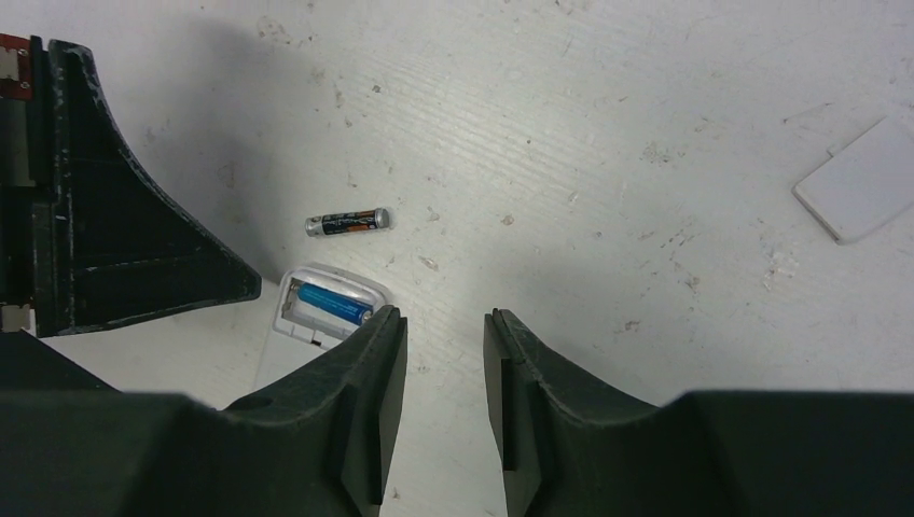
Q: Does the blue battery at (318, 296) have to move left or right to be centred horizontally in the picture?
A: right
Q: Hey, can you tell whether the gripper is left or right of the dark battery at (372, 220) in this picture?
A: right
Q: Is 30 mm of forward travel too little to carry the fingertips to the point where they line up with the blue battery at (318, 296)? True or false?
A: true
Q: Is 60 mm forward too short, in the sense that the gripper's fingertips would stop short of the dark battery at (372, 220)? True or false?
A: true
